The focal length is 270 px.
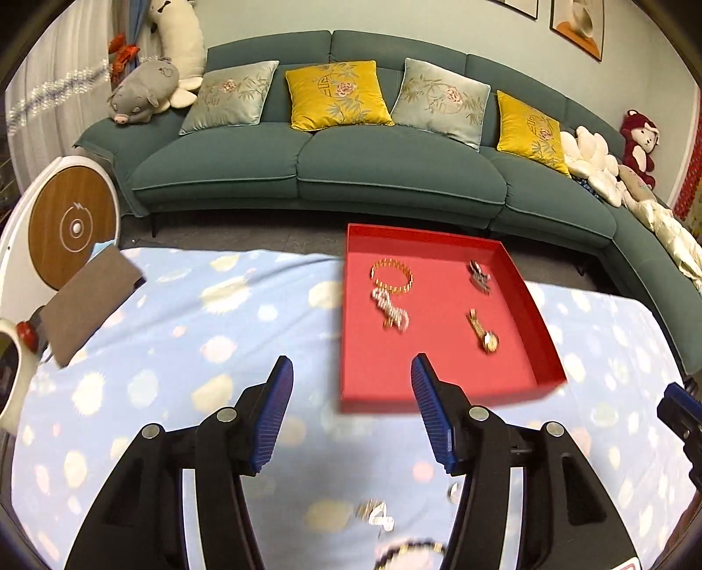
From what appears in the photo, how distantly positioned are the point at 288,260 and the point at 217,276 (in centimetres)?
9.8

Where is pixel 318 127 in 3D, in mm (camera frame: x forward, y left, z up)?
(913, 132, 653)

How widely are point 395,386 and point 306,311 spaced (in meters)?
0.130

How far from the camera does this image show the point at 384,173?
752mm

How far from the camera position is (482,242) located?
367 mm

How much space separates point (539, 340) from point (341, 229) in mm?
930

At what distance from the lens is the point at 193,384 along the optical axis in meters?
0.233

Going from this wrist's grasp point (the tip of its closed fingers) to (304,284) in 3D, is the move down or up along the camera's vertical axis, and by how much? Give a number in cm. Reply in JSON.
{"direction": "up", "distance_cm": 4.7}

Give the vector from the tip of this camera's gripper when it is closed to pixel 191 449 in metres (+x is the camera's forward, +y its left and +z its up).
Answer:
(-0.067, 0.049, -0.013)

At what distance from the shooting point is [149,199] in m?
0.788

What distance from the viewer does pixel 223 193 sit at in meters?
0.786

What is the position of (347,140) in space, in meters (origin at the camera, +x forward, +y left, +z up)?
(0.813, 0.018, 0.517)

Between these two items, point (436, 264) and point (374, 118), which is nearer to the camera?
point (436, 264)

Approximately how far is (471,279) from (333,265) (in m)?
0.198

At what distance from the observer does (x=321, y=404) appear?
23.9 cm

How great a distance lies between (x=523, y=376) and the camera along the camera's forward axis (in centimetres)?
26.7

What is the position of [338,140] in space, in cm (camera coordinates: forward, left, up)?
(81.5, 4.9, 52.3)

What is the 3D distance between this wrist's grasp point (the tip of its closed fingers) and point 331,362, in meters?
0.145

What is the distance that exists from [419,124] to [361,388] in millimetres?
1115

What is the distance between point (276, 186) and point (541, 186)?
94.8cm

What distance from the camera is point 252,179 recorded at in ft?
2.484

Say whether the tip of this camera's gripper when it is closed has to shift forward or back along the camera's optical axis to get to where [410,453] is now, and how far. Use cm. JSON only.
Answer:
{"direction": "forward", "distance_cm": 8.0}

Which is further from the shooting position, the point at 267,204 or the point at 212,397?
the point at 267,204

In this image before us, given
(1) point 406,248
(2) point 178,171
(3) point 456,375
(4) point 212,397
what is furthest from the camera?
(2) point 178,171

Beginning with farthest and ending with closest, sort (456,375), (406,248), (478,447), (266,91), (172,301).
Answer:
1. (266,91)
2. (406,248)
3. (172,301)
4. (456,375)
5. (478,447)

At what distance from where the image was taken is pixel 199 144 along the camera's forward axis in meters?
0.785

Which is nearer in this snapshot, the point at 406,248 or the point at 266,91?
the point at 406,248
